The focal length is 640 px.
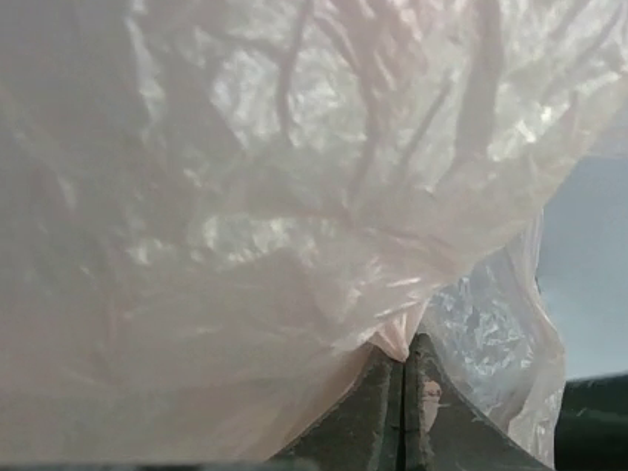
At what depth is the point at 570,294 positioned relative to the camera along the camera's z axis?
2.290 feet

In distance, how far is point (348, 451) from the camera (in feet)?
0.266

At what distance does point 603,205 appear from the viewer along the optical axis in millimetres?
649

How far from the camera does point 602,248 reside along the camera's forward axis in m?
0.662

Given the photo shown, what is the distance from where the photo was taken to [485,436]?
8.3 cm

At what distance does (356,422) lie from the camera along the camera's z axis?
0.300 feet

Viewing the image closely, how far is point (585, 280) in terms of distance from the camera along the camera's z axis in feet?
2.240

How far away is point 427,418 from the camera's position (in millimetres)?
92

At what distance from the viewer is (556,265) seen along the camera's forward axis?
700 mm
